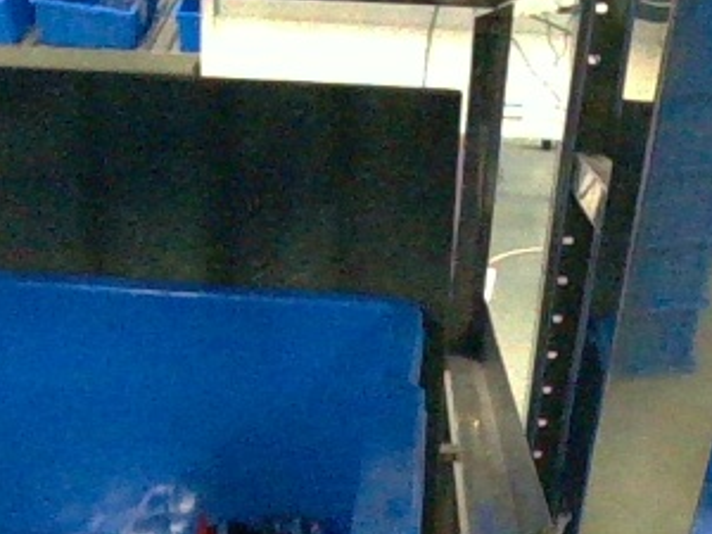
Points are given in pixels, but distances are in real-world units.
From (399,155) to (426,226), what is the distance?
4.0 cm

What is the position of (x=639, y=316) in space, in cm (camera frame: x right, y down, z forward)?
(7.5, 1.3, 25.0)

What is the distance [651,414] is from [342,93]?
11.33 inches

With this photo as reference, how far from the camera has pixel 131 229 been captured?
53.4cm

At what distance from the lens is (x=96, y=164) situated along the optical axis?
0.527 meters

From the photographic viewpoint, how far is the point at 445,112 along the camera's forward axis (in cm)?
50.3

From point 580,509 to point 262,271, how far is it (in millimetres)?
282

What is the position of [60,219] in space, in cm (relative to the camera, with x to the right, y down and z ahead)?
(-16.1, -2.5, 53.7)

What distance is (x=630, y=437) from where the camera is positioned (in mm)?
271

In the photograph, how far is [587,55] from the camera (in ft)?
2.702

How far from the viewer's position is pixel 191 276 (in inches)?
21.19

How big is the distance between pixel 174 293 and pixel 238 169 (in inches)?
2.93

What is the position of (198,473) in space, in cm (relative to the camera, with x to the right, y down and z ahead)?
(-9.2, 12.1, 55.6)

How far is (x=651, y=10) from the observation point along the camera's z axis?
0.753 ft

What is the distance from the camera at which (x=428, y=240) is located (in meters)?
0.519

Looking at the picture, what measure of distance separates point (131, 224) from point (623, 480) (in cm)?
33.6

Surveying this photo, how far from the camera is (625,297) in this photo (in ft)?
0.814
